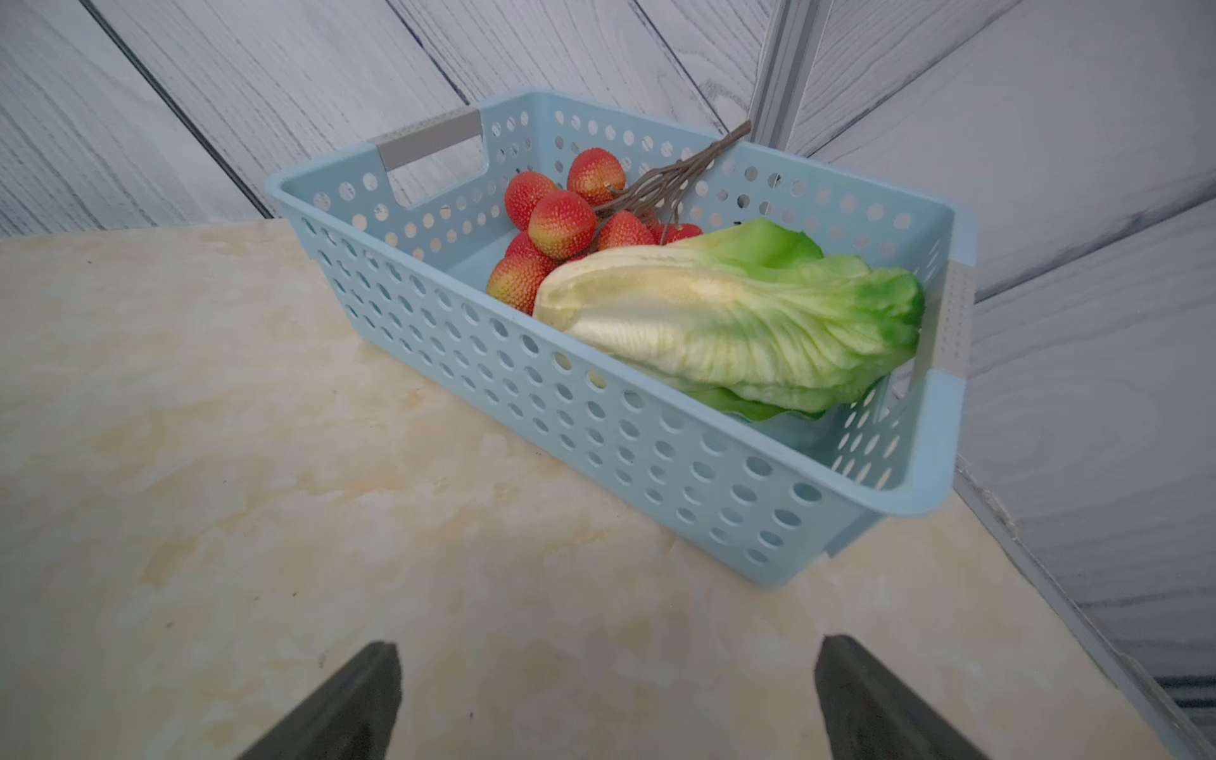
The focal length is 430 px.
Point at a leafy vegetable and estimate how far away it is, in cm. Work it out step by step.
Location: (770, 328)
Endpoints: (587, 257), (892, 369)
Size in pixels = √((892 - 587)² + (369 - 257)²) = 325 px
Physical size ≈ 13.7 cm
Distance = focal length · physical size / size in pixels = 430 · 13.7 / 325 = 18.1 cm
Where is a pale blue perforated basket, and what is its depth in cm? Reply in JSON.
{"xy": [770, 492], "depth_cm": 12.9}
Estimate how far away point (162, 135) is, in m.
0.291
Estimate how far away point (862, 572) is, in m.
0.180
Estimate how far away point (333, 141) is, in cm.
31.4
